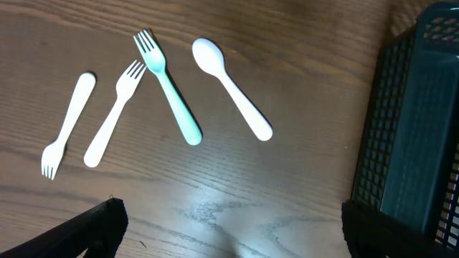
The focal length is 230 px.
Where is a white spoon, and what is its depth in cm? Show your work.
Location: (208, 54)
Endpoints: (196, 39), (264, 140)
Apparent size = sqrt((264 - 196)**2 + (140 - 39)**2) = 122 px
Physical size ~ 16.0 cm
Depth = focal length * physical size / apparent size = 230 * 16.0 / 122 = 30.2 cm
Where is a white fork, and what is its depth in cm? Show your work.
Location: (130, 79)
Endpoints: (87, 165), (138, 62)
Apparent size = sqrt((138 - 87)**2 + (165 - 62)**2) = 115 px
Physical size ~ 16.0 cm
Depth = focal length * physical size / apparent size = 230 * 16.0 / 115 = 32.0 cm
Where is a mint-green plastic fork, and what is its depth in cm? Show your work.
Location: (148, 49)
Endpoints: (140, 31), (197, 144)
Apparent size = sqrt((197 - 140)**2 + (144 - 31)**2) = 127 px
Physical size ~ 16.7 cm
Depth = focal length * physical size / apparent size = 230 * 16.7 / 127 = 30.2 cm
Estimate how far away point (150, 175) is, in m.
0.322
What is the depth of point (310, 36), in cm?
29.9
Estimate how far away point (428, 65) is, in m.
0.290
